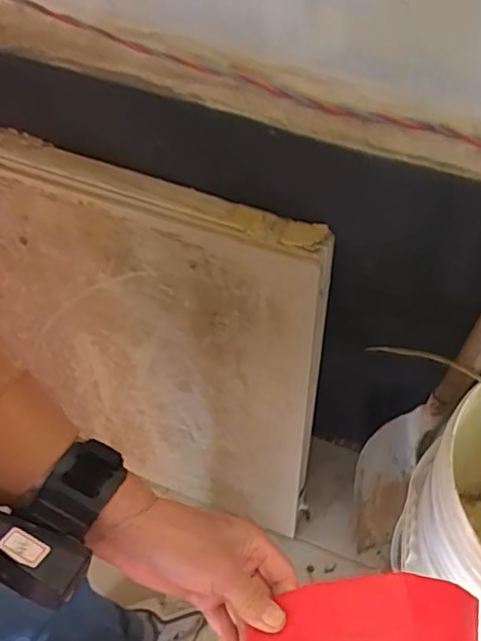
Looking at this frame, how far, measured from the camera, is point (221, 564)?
0.343 meters

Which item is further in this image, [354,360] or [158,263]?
[354,360]

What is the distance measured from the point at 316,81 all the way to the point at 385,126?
0.329 ft

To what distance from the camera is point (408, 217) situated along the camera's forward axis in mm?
681

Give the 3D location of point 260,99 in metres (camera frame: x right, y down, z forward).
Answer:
(0.026, -0.237, 0.702)

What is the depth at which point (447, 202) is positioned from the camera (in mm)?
636

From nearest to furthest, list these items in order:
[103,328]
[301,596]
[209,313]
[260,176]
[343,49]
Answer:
1. [301,596]
2. [343,49]
3. [260,176]
4. [209,313]
5. [103,328]

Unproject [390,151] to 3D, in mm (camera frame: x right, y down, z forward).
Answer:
(157, -171, 631)

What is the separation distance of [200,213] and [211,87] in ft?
0.459

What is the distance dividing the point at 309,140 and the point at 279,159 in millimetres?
49

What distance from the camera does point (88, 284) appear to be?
936 mm

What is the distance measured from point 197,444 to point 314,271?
44.6 cm

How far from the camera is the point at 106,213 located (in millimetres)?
840

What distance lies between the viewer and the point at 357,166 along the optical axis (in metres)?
0.665

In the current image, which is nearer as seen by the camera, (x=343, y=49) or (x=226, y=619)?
(x=226, y=619)

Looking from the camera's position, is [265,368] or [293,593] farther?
[265,368]

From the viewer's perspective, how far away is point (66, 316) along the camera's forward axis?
1.013m

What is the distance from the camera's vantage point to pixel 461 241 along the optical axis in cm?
66.4

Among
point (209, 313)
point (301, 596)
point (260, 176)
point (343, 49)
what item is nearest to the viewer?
point (301, 596)

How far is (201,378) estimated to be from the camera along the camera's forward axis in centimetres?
93.6

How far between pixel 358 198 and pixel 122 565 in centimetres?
49.1

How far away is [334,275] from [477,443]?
0.310 m

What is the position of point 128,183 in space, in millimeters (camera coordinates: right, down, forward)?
(-138, -170, 835)
